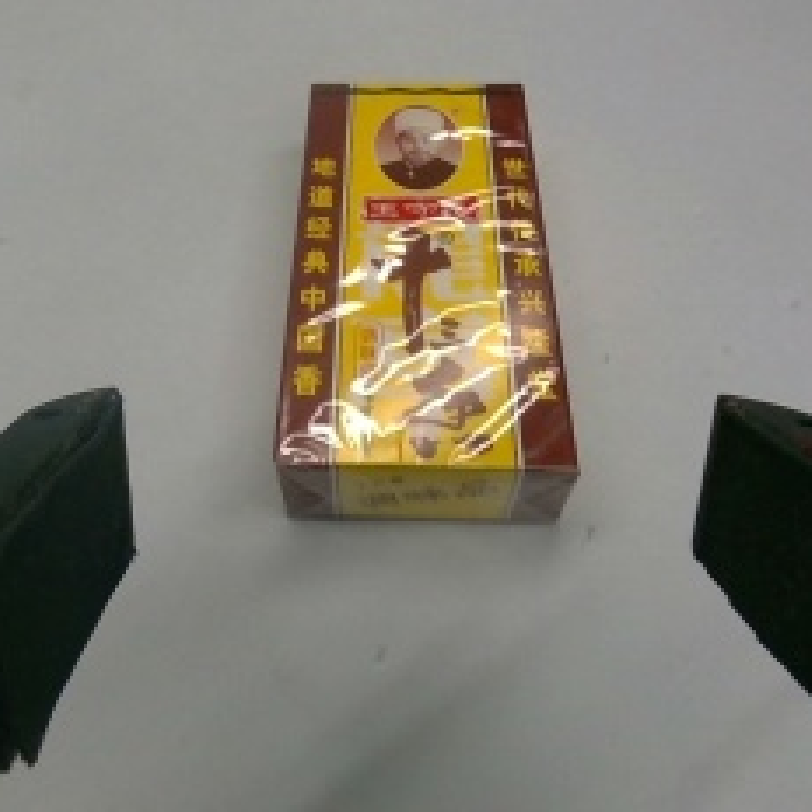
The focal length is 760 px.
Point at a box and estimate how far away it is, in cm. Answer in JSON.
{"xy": [425, 400], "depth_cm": 15.0}
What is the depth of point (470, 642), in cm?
14.8
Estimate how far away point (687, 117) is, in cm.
23.1
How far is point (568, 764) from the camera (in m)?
0.135
